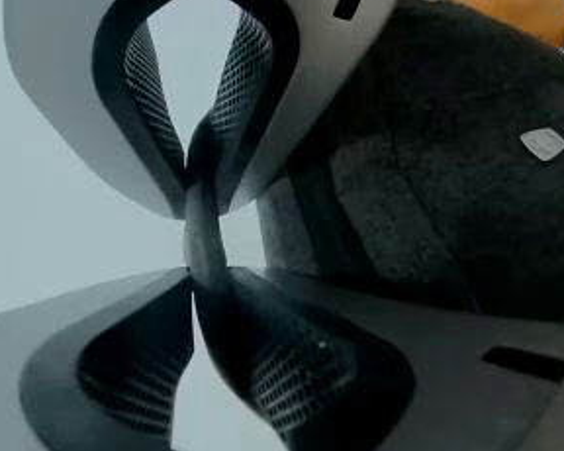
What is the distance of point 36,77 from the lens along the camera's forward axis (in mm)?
58

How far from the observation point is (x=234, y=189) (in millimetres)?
119

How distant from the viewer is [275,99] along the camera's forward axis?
0.094 metres

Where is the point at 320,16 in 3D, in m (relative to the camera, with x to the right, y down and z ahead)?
(0.014, -0.060, 0.075)

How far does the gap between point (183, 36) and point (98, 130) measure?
1.773 ft

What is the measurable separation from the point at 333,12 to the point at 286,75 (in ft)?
0.083

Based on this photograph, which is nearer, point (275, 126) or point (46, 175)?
point (275, 126)

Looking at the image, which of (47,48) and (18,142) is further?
(18,142)

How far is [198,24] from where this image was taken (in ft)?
1.645

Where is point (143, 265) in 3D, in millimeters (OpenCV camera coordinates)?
(-179, 61, 379)

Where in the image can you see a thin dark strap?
(210,271)

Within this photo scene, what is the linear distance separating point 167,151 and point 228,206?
36 millimetres

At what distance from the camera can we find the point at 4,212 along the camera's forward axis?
0.964 feet

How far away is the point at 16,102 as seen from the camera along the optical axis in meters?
0.311

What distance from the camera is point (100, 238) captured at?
356 mm

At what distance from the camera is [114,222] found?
0.368m

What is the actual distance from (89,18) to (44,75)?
0.077 feet
